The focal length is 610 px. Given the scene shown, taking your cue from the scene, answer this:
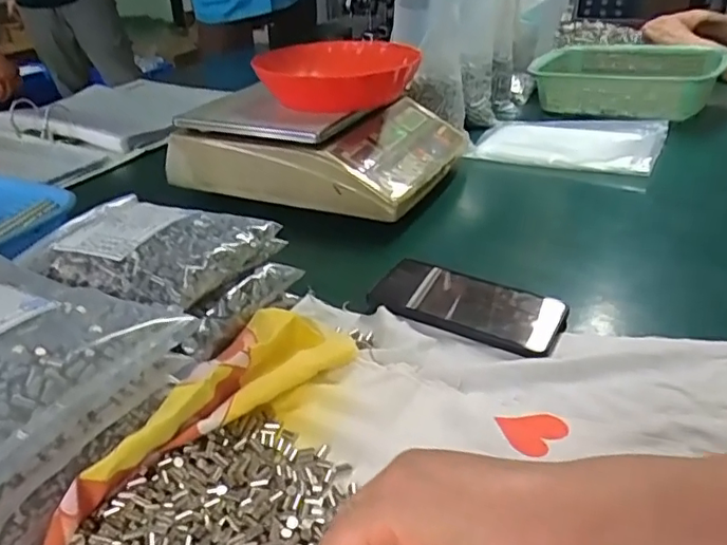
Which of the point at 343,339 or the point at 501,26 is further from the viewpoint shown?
the point at 501,26

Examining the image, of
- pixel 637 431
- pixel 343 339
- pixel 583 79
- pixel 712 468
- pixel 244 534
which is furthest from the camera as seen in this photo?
pixel 583 79

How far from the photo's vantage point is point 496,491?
245mm

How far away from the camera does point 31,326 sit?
14.14 inches

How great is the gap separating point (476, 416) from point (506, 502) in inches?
7.37

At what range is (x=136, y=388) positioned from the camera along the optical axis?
1.252 ft

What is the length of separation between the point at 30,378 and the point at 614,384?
1.255 feet

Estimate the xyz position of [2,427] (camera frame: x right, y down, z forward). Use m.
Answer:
(-0.179, 0.077, 0.304)

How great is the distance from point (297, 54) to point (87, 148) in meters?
0.39

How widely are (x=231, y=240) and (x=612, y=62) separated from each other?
946 millimetres

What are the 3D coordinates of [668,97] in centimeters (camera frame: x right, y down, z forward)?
(50.0, -28.7, 100.3)

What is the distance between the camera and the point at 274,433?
0.42 meters

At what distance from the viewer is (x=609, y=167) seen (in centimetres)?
80.9

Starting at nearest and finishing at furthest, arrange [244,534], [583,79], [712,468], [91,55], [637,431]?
[712,468] → [244,534] → [637,431] → [583,79] → [91,55]

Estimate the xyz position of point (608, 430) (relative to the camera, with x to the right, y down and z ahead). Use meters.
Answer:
(0.162, 0.105, 0.405)

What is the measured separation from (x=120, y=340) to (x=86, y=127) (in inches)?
29.65

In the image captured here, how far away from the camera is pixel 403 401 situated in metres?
0.44

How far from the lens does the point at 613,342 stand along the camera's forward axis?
0.49 meters

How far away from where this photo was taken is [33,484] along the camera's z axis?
32.5 centimetres

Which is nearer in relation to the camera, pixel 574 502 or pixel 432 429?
pixel 574 502

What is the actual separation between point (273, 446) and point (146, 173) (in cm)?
71.0

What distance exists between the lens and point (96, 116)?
3.437 feet

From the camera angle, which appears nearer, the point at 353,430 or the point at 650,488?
the point at 650,488
